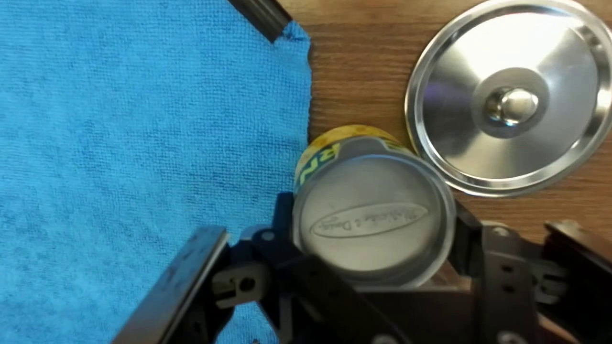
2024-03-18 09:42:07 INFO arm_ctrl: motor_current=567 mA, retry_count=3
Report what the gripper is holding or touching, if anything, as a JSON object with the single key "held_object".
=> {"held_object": "container with a round grey cap"}
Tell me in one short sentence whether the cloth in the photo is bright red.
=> No, the cloth is blue.
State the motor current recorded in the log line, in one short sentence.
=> The motor current was 567 mA.
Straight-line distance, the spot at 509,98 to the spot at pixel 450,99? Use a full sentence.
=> The direct distance between the spot at 509,98 and the spot at pixel 450,99 works out to 26 mm.
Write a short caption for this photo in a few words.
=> Gripper holding a grey-capped container beside a blue cloth
